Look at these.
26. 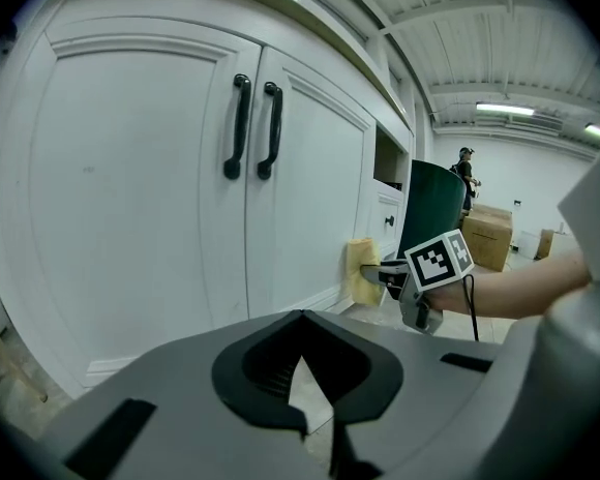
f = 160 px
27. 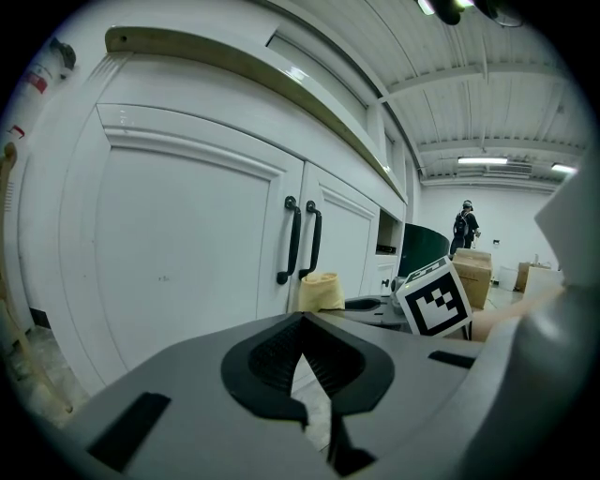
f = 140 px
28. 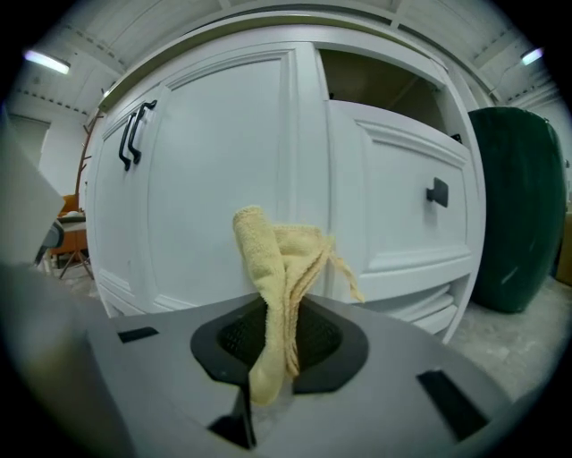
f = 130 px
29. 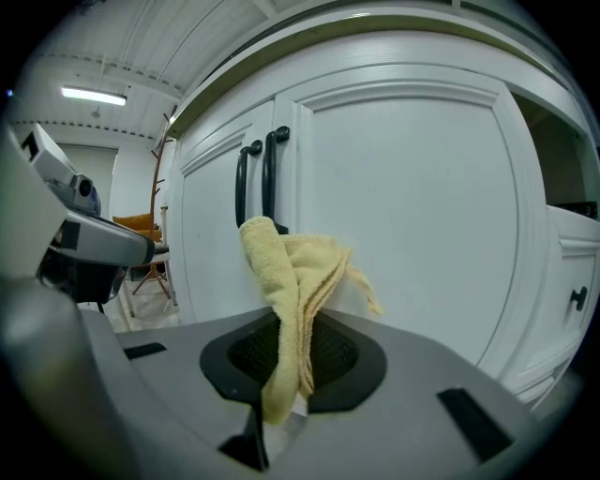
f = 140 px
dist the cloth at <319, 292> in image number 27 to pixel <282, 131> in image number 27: 9 inches
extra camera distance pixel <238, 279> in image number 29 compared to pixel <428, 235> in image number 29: 3 inches
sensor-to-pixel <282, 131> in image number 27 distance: 7 inches
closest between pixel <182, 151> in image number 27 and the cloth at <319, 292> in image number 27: pixel <182, 151> in image number 27
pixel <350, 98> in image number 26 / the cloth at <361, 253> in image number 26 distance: 12 inches
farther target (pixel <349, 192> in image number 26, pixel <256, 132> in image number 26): pixel <349, 192> in image number 26
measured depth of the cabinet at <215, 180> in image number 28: 5 inches
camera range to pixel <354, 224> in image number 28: 5 inches
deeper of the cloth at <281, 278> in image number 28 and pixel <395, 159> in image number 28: pixel <395, 159> in image number 28
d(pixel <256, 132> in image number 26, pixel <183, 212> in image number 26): 5 inches
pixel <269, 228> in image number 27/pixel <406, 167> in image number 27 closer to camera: pixel <269, 228> in image number 27
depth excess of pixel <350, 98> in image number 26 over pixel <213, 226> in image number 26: 3 inches
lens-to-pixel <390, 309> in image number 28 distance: 5 inches
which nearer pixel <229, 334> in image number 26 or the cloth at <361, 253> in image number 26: pixel <229, 334> in image number 26
